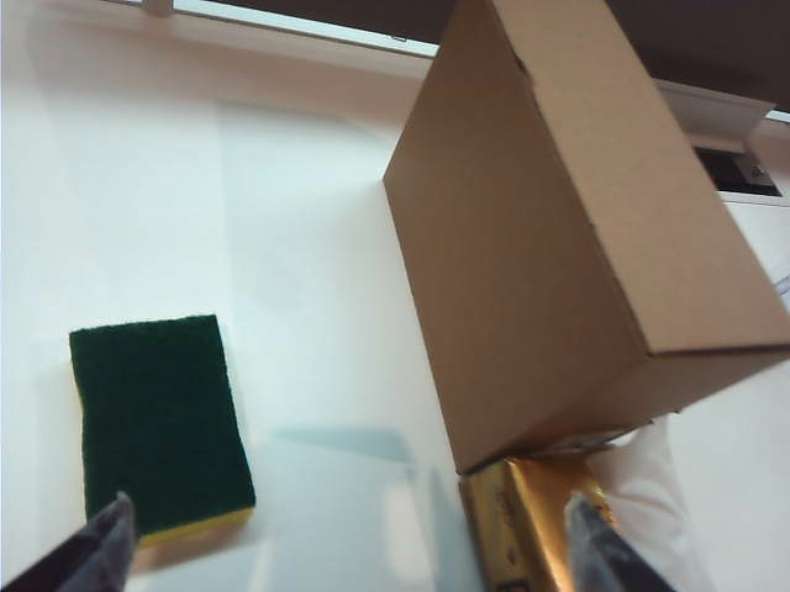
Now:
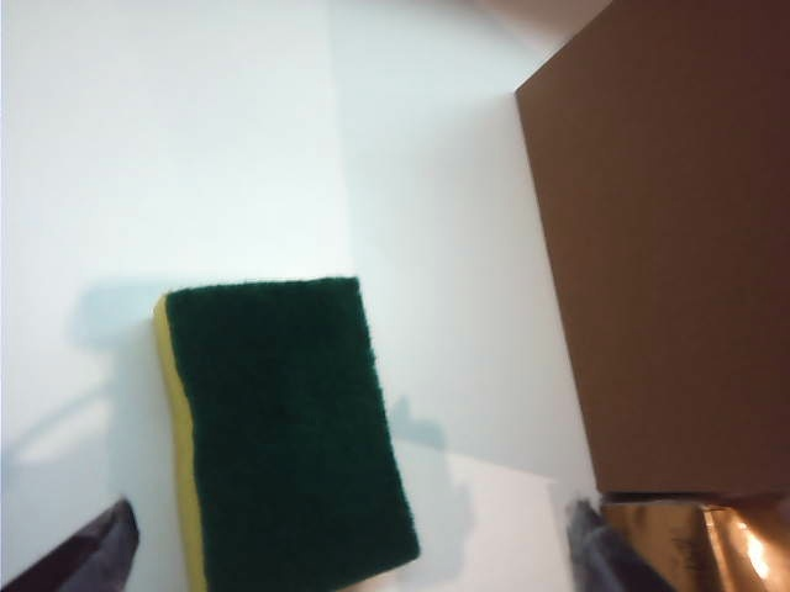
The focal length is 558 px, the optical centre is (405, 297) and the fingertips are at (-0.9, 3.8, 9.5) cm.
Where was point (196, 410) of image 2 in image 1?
[87, 408]
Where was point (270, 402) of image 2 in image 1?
[142, 401]
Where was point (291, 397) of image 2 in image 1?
[159, 397]
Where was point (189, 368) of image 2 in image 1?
[83, 380]
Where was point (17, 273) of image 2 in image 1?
out of view
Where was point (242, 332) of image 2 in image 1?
[122, 355]
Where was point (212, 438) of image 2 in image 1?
[98, 426]
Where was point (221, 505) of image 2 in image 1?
[101, 468]
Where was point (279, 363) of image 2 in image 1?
[151, 374]
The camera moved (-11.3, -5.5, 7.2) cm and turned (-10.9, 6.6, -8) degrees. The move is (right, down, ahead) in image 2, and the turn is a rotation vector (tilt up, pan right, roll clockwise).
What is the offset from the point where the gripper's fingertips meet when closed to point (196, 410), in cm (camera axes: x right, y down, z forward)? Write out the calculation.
In image 1: (87, 408)
Lens distortion: small
Corrected for the turn = (87, 408) rotated by (10.9, -6.6, 8) degrees = (-6, 252)
Shift in x = -6 - 196 = -202 px
Pixels from centre = -6 - 405 = -411 px
Depth = (focal length × move right - pixels from centre × move ahead) / shift = (558 × (-11.3) - (-411) × 7.2) / (-202) = (-6305.4 - (-2959.2)) / (-202) = -3346.2 / (-202) = 16.6 cm
Right of the camera = (x - centre x) × depth / focal length = (196 - 405) × 16.6 / 558 = -6.2 cm
Down from the camera = (y - centre y) × depth / focal length = (410 - 297) × 16.6 / 558 = 3.4 cm
From the fingertips = (right, down, depth) - fingertips = (-6.2, 3.4, 16.6) - (-0.9, 3.8, 9.5) = (-5.3, -0.4, 7.1) cm
If I closed now, would that point be between the fingertips? no
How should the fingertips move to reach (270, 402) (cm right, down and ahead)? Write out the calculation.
In image 1: (142, 401)
Lens distortion: small
Corrected for the turn = (142, 401) rotated by (10.9, -6.6, 8) degrees = (57, 253)
Shift in x = 57 - 270 = -213 px
Pixels from centre = 57 - 405 = -348 px
Depth = (focal length × move right - pixels from centre × move ahead) / shift = (558 × (-11.3) - (-348) × 7.2) / (-213) = (-6305.4 - (-2505.6)) / (-213) = -3799.8 / (-213) = 17.8 cm
Right of the camera = (x - centre x) × depth / focal length = (270 - 405) × 17.8 / 558 = -4.3 cm
Down from the camera = (y - centre y) × depth / focal length = (402 - 297) × 17.8 / 558 = 3.3 cm
From the fingertips = (right, down, depth) - fingertips = (-4.3, 3.3, 17.8) - (-0.9, 3.8, 9.5) = (-3.4, -0.5, 8.3) cm
If I closed now, would that point be between the fingertips? no
